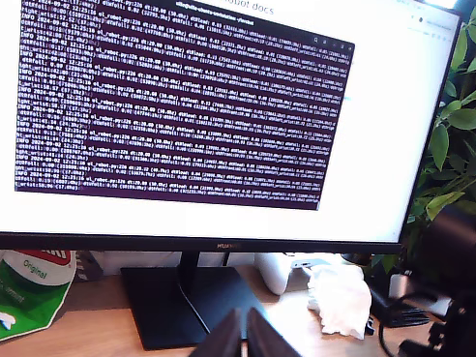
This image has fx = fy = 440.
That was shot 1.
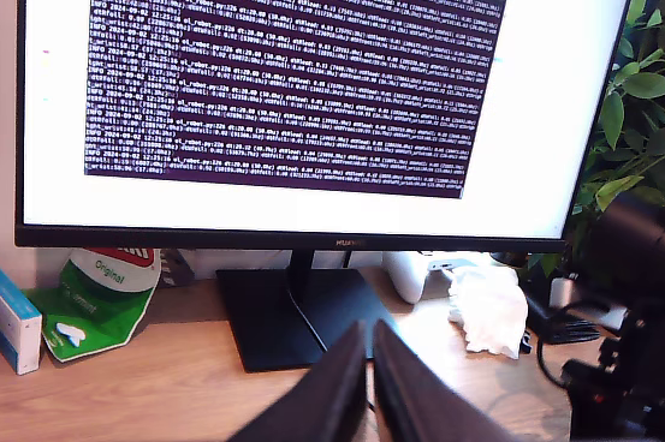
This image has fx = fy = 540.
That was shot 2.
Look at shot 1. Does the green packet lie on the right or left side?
left
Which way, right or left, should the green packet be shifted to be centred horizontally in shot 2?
right
